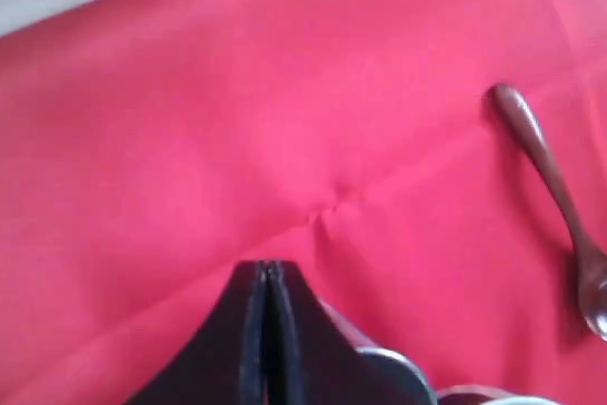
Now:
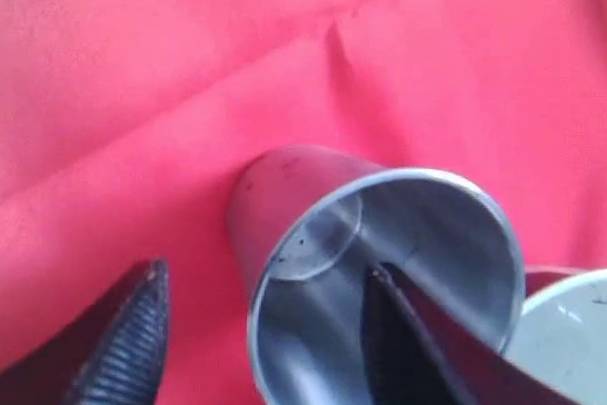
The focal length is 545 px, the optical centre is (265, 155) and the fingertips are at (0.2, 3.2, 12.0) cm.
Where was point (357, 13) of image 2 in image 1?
[336, 209]
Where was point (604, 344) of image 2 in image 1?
out of view
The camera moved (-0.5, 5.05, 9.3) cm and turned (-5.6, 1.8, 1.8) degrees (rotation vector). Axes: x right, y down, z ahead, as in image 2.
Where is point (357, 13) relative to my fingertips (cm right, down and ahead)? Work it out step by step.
Match in image 1: (336, 209)
Lens distortion: small
With the camera's turn undone = (336, 209) rotated by (5.6, -1.8, -1.8) degrees = (319, 153)
Shift in y = 153 - 13 = 140 px
Pixels from centre = 153 - 155 = -2 px
Depth = (focal length × move down - pixels from centre × move ahead) / shift = (545 × 5.05 - (-2) × 9.3) / 140 = (2752.25 - (-18.6)) / 140 = 2770.85 / 140 = 19.8 cm
Right of the camera = (x - centre x) × depth / focal length = (357 - 265) × 19.8 / 545 = 3.3 cm
Down from the camera = (y - centre y) × depth / focal length = (13 - 155) × 19.8 / 545 = -5.2 cm
Offset = (right, down, depth) - fingertips = (3.3, -5.2, 19.8) - (0.2, 3.2, 12.0) = (3.1, -8.4, 7.8) cm
Would the fingertips close on that exact spot? no
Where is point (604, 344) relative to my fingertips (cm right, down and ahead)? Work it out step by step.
Match in image 1: out of view, so can't triangulate
Depth by eye ≈ 24.6 cm
Right of the camera ≈ 15.1 cm
Down from the camera ≈ 8.4 cm
Offset = (right, down, depth) - fingertips = (15.1, 8.4, 24.6) - (0.2, 3.2, 12.0) = (14.9, 5.2, 12.6) cm
Would the fingertips close on that exact spot? no
